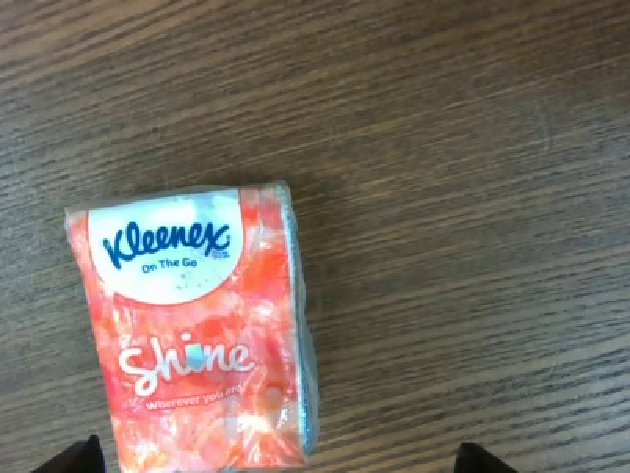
[INFO] the orange Kleenex tissue pack camera distance: 12 cm
[INFO] width of the orange Kleenex tissue pack in scene: 5 cm
